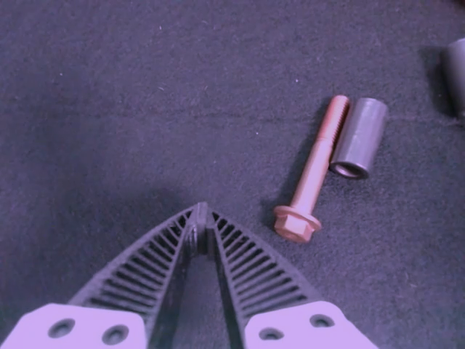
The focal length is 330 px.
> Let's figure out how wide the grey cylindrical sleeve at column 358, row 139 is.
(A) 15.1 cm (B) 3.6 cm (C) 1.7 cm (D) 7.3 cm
C
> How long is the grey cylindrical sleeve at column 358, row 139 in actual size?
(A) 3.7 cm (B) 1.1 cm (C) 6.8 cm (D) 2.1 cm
A
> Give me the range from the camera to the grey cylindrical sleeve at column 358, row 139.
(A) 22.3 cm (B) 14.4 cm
B
